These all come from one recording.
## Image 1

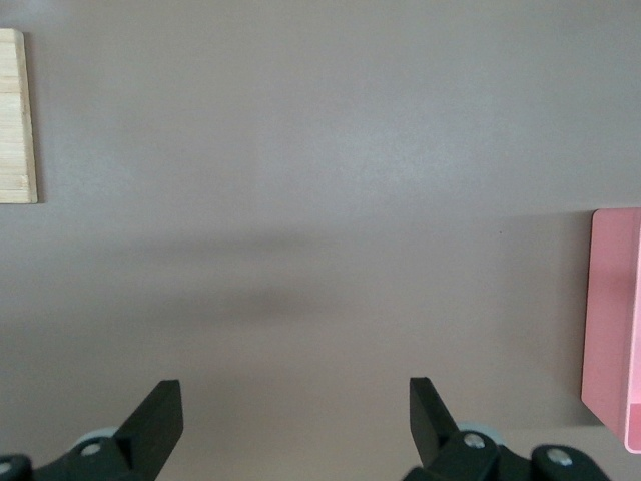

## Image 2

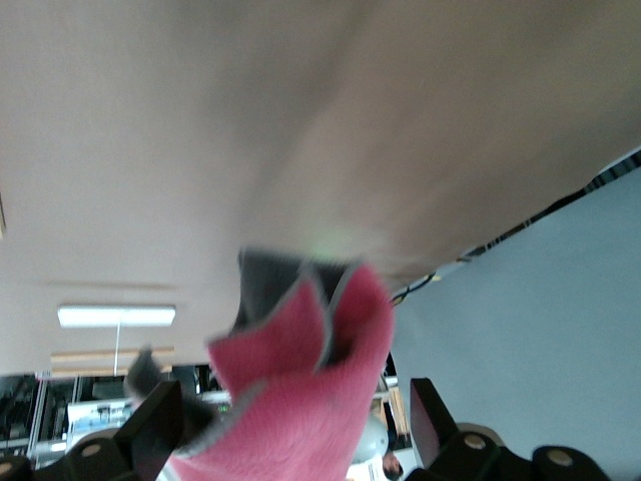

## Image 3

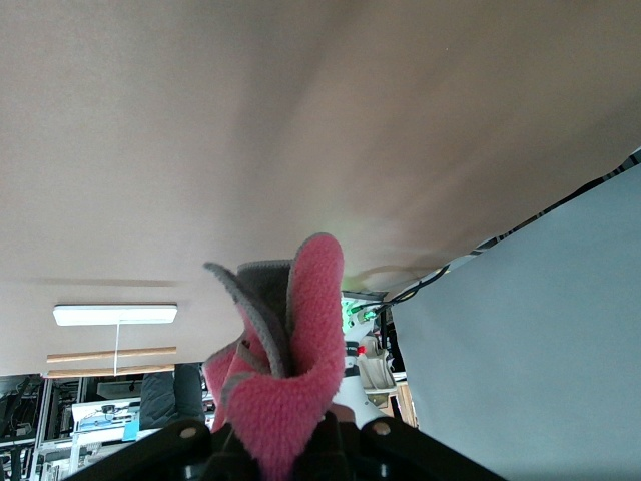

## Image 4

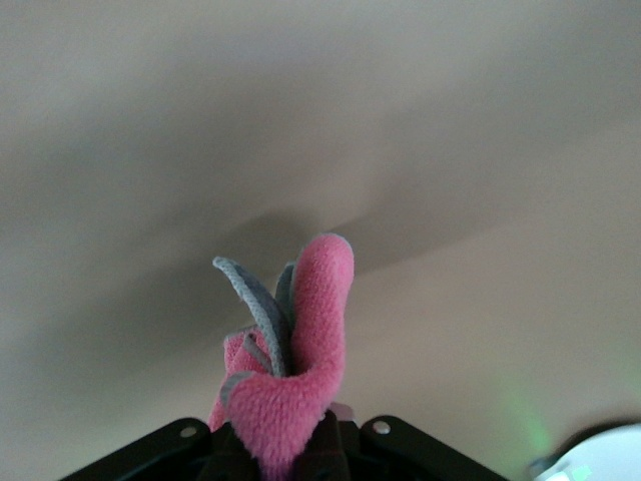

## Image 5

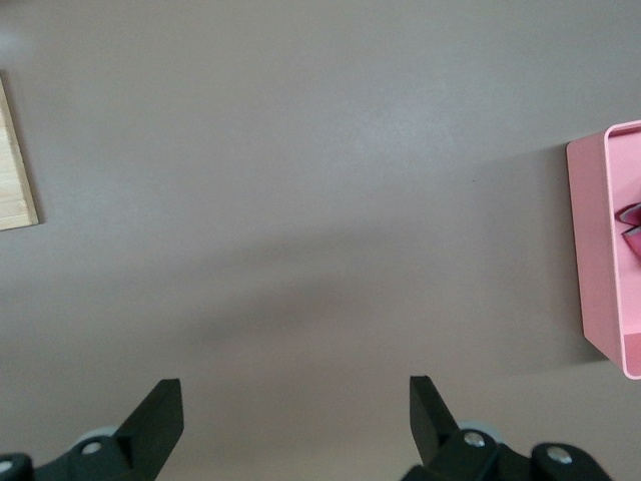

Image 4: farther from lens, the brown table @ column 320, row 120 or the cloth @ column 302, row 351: The brown table.
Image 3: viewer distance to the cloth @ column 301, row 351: 6.1 inches.
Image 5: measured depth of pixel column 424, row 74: 21.4 inches.
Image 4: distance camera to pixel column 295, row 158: 10.2 inches.
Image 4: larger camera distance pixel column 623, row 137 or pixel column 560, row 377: Pixel column 560, row 377.
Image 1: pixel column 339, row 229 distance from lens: 22.3 inches.
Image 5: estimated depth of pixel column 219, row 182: 23.2 inches.
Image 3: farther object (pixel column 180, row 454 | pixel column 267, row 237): Pixel column 267, row 237.
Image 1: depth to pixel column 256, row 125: 21.6 inches.
